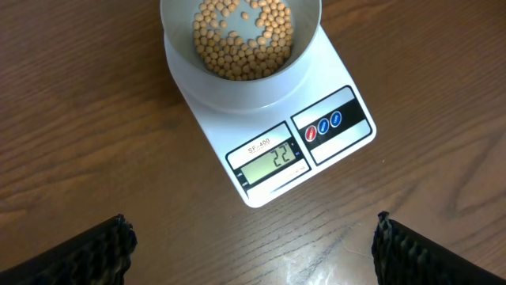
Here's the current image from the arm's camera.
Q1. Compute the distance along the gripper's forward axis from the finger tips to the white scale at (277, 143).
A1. 6 in.

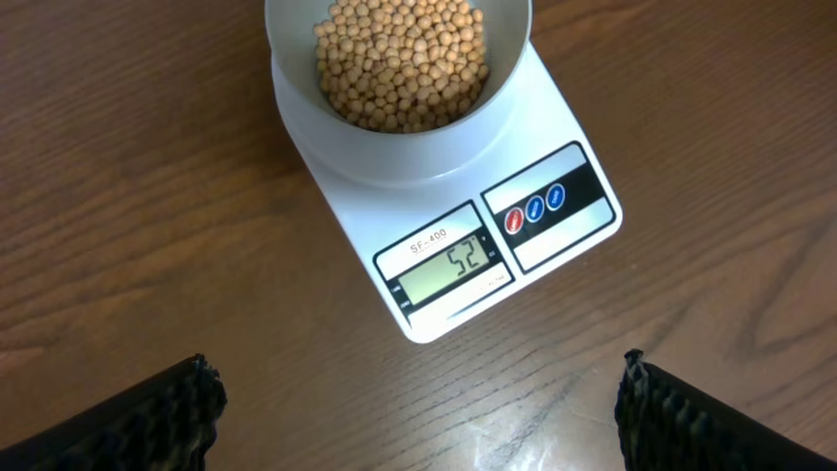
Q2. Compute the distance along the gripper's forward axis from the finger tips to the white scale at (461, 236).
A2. 6 in.

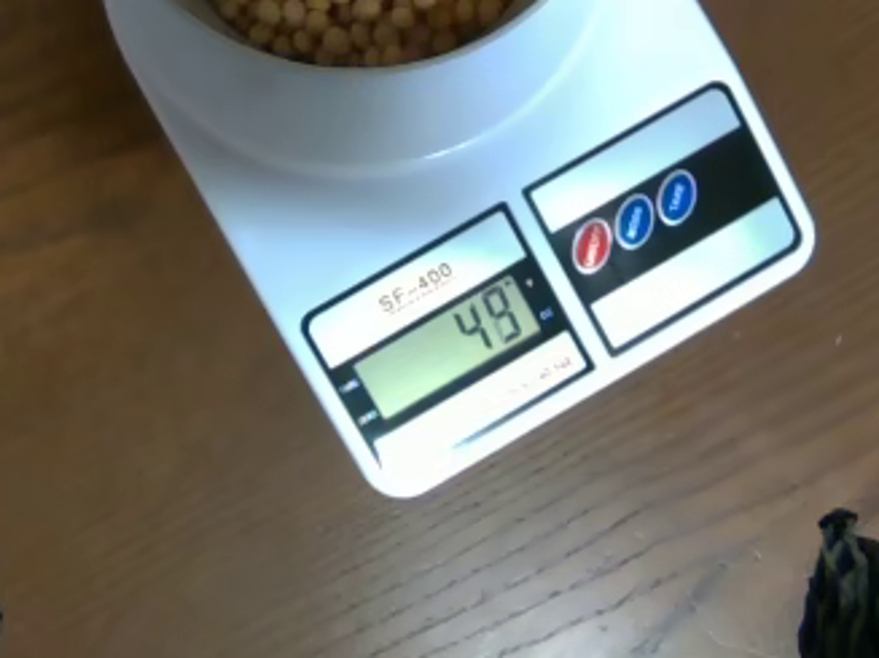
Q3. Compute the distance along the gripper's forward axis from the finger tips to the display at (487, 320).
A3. 6 in.

